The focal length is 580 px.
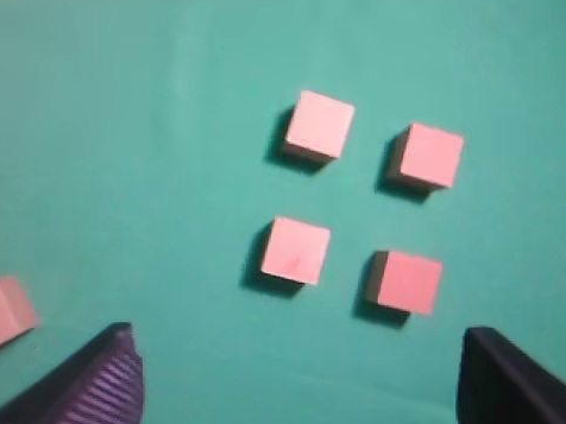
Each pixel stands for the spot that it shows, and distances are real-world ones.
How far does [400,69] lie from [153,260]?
193 mm

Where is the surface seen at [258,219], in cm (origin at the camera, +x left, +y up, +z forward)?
(1.4, -0.4, 34.5)

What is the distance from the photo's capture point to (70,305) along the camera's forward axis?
1.076ft

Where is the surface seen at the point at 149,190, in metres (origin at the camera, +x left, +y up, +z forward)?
(0.077, 0.012, 0.339)

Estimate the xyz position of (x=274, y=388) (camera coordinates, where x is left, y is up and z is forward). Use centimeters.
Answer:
(0.5, -10.1, 33.7)

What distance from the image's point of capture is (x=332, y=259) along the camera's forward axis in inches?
13.70

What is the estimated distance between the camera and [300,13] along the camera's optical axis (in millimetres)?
363

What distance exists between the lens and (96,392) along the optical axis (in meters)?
0.096

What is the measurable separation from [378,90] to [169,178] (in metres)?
0.141

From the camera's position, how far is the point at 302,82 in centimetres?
35.8

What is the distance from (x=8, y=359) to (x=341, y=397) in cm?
18.3

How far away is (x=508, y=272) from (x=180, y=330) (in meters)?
0.204

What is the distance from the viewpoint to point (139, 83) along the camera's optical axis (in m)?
0.345

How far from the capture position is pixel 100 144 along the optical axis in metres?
0.338

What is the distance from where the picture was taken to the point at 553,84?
38.4 cm

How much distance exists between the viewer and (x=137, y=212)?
1.106ft

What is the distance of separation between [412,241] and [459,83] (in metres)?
0.109

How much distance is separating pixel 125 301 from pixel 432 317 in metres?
0.180
